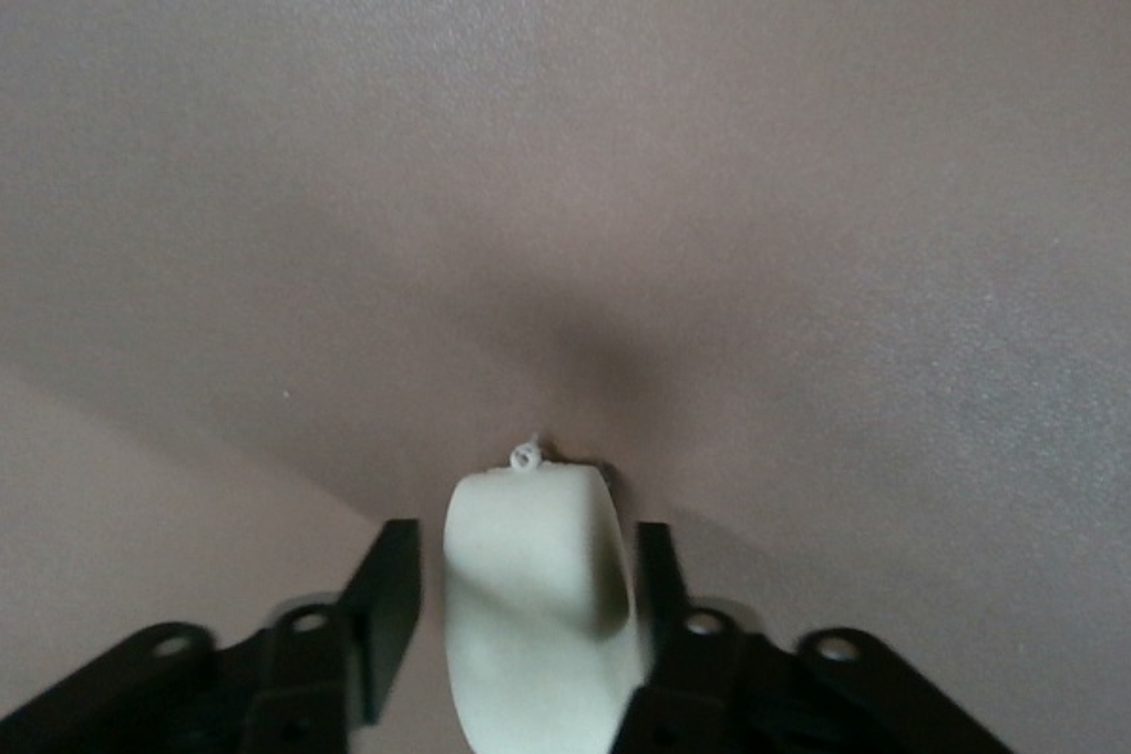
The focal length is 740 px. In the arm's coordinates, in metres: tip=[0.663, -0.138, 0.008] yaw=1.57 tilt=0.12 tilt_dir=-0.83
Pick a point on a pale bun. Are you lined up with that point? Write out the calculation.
Pale bun: at (533, 605)
Spot straight below the gripper: (524, 588)
Offset right in the picture: about 0.005 m
Offset up in the picture: about 0.006 m (measured in the arm's xy plane; from this camera angle, the point appears below the landing spot)
Picture right, in the arm's axes = (cos(yaw), sin(yaw)) = (cos(1.57), sin(1.57)) = (0.001, 1.000)
Picture up, in the arm's axes = (-sin(yaw), cos(yaw)) = (-1.000, 0.001)
Move = offset right * picture right + offset up * picture up = 0.005 * (0.001, 1.000) + 0.006 * (-1.000, 0.001) = (-0.006, 0.005) m
Goal = tip + move = (0.663, -0.138) + (-0.006, 0.005) = (0.657, -0.133) m
Distance to move = sqrt((-0.006)^2 + 0.005^2) = 0.008 m
Lined up (within 0.02 m)? 0.008 < 0.02, so yes
